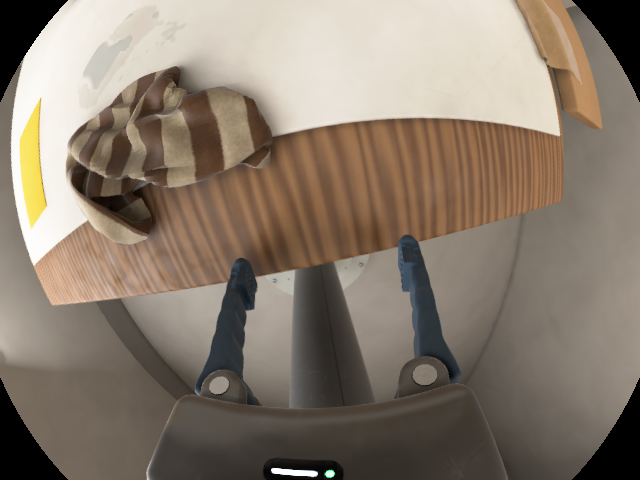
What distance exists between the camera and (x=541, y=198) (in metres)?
0.187

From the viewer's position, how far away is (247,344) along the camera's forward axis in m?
1.195

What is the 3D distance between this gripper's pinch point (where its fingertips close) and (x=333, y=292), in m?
0.360

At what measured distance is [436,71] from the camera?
0.126 m

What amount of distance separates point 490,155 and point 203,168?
27.9 centimetres

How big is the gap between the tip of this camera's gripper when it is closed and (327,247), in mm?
17

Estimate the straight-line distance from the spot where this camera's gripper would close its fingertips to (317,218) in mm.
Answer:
38

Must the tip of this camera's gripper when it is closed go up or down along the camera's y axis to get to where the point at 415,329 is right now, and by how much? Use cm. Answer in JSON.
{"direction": "down", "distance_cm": 2.7}

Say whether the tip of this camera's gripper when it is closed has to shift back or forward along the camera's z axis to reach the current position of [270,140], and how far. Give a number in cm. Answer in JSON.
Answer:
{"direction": "back", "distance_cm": 3.7}

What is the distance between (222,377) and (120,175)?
17.6 centimetres

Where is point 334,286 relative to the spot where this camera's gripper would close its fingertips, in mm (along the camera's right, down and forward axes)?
(35, 104, 374)

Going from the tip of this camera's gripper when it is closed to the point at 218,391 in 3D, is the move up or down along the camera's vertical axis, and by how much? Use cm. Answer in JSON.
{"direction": "down", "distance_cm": 3.8}

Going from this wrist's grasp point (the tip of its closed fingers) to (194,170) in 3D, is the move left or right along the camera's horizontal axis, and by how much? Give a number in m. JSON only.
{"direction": "left", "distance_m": 0.098}

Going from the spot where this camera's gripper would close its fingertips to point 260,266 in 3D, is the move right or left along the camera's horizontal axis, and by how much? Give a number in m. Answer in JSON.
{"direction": "left", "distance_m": 0.059}

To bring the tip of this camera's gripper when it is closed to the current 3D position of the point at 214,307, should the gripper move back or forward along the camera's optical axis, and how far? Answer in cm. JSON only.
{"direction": "forward", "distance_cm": 90.0}

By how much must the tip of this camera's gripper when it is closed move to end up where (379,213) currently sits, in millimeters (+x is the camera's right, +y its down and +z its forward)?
(49, -43, 4)

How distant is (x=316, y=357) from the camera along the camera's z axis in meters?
0.322

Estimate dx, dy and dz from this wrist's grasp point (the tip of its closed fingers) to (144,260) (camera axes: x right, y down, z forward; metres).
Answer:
(-0.200, 0.003, 0.001)

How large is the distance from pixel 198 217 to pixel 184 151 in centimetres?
6.4

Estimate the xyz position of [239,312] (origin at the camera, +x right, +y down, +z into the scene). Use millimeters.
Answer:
(-52, 47, 124)
